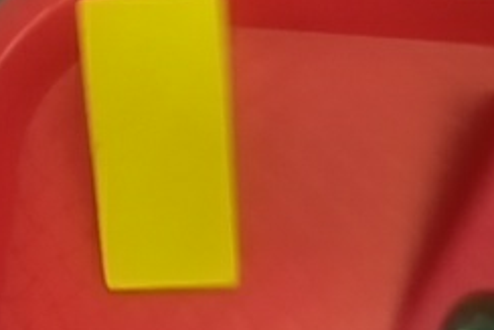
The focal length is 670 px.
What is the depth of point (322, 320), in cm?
14.7
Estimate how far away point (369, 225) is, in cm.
15.0
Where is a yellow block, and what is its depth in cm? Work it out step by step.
Pixel: (162, 134)
Opposite edges: (89, 145), (233, 136)
Size in pixels = sqrt((233 - 89)**2 + (145 - 136)**2) = 144 px
Physical size ~ 3.1 cm
Distance from the camera = focal length * physical size / size in pixels = 670 * 3.1 / 144 = 14.4 cm
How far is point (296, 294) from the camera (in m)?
0.15
